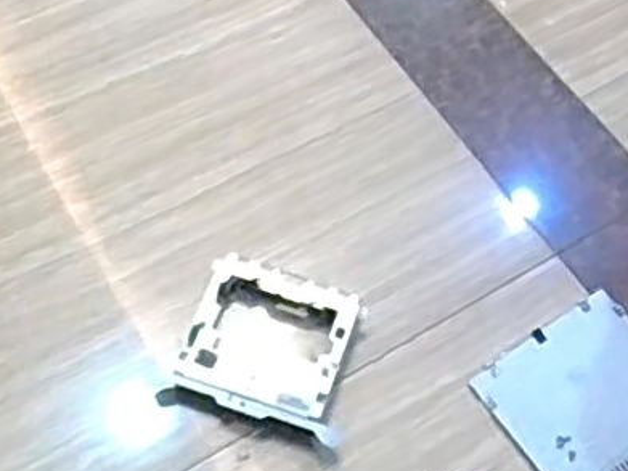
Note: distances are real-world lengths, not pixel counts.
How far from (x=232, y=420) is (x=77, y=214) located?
0.268 meters

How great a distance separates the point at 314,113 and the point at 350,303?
239 millimetres

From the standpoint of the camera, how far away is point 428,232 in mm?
942

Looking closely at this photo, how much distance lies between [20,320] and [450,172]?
0.458 m

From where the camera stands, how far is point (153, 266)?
89.2 centimetres

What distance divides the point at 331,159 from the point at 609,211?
0.298m

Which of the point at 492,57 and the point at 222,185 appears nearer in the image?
the point at 222,185

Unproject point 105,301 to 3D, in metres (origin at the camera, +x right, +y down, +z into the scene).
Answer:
(-0.196, 0.062, 0.880)

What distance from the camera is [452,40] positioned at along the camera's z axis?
107.3cm

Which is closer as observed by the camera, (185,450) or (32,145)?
(185,450)

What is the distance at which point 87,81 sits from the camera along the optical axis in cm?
101.4

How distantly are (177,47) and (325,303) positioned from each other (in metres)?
0.353

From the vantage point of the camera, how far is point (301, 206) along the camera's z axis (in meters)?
0.942

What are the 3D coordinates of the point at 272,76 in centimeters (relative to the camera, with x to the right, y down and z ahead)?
(-4.5, -17.2, 100.5)

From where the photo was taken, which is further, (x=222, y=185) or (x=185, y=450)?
(x=222, y=185)

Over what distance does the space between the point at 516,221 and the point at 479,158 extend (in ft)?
0.269

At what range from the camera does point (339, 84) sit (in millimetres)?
1019

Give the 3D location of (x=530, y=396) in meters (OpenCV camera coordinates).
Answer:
(0.202, 0.149, 0.854)

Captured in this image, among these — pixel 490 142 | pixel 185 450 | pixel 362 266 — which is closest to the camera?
pixel 185 450

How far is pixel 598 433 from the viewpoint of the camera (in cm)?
84.0

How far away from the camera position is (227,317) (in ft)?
2.867

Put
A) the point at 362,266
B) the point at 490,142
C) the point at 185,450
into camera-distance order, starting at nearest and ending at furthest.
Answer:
the point at 185,450 → the point at 362,266 → the point at 490,142

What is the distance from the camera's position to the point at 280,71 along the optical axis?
3.309 ft
